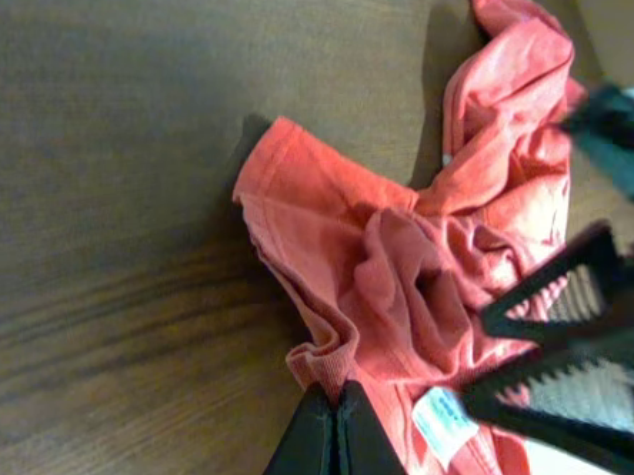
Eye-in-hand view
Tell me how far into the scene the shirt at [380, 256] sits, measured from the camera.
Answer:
0.233 m
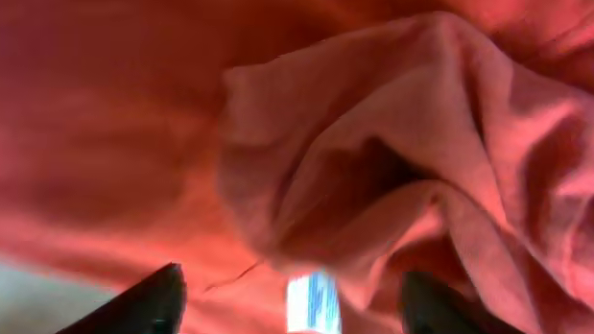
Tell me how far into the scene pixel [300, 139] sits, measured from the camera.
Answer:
0.127 m
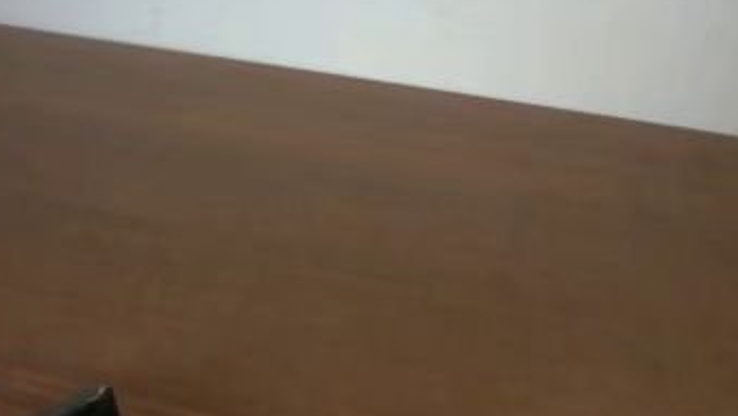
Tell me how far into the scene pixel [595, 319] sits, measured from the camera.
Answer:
0.378 m
